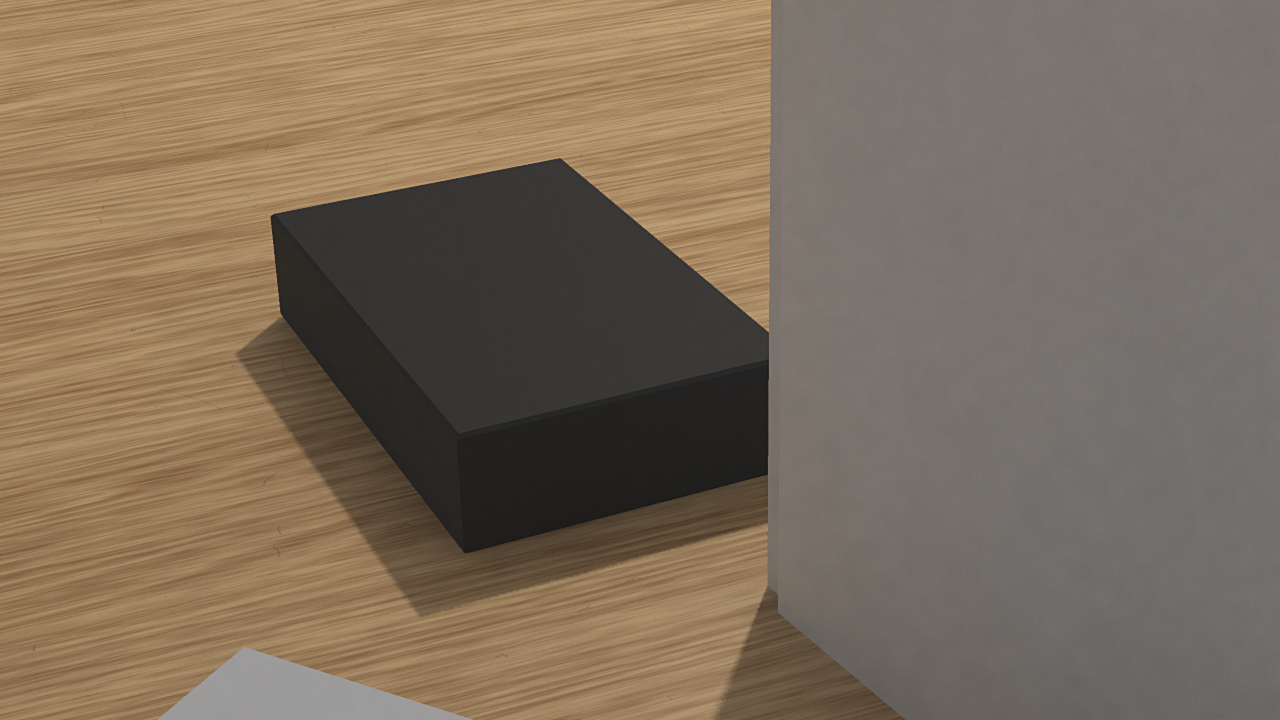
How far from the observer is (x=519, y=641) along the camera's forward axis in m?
0.419

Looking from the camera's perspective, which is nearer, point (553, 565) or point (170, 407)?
point (553, 565)

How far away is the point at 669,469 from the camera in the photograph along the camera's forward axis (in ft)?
1.504

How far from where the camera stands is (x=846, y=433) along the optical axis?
0.388m

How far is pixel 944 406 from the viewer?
0.360 meters

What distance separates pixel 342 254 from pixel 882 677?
0.175 meters

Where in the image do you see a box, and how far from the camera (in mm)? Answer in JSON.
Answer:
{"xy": [525, 349], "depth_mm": 465}

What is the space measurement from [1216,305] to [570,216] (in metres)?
0.246

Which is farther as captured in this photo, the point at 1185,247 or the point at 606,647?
the point at 606,647

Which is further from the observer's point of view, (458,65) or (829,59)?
(458,65)

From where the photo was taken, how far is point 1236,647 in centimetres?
31.2

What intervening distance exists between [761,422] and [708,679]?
0.074m

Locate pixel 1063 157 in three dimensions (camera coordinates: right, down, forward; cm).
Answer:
(6.0, -2.9, 31.8)

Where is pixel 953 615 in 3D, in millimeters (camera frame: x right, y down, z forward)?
(52, 42, 373)

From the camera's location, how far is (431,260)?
0.505 meters

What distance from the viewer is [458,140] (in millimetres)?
643

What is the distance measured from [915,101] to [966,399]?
4.7 centimetres

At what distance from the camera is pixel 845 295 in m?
0.377
